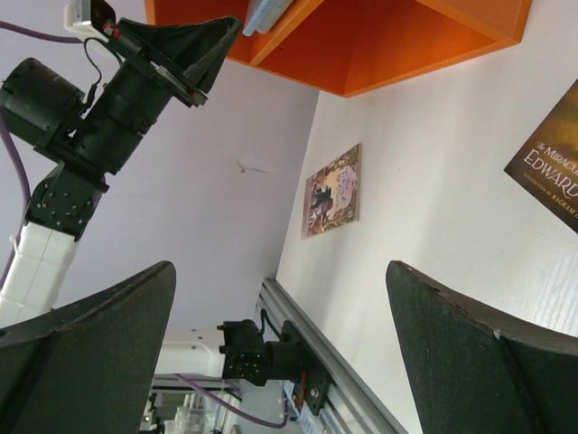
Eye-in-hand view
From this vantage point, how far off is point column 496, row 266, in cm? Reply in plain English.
31.1 cm from the camera.
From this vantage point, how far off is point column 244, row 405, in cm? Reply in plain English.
85.3 cm from the camera.
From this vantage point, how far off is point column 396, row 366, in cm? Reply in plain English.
40.6 cm from the camera.
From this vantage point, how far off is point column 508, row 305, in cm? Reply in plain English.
29.4 cm from the camera.
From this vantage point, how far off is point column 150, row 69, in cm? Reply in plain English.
33.3 cm from the camera.
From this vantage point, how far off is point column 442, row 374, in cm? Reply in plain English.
9.7 cm from the camera.
